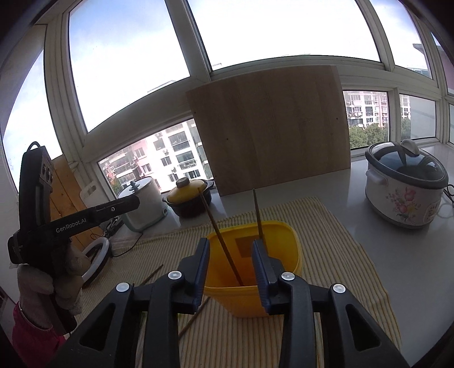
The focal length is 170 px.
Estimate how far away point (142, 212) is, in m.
0.585
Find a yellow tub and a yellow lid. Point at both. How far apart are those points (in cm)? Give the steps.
Yellow tub: pixel (241, 301), depth ≈ 19.3 cm
Yellow lid: pixel (186, 189), depth ≈ 57.9 cm
Offset in the image plane ≈ 22.1 cm
Depth offset = 57.9 − 19.3 = 38.6 cm
Distance = √(offset in the image plane² + depth offset²) = √(22.1² + 38.6²) = 44.5 cm
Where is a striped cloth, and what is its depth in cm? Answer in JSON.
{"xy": [218, 339], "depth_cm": 23.0}
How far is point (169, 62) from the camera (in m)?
0.483
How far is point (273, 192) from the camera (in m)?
0.593
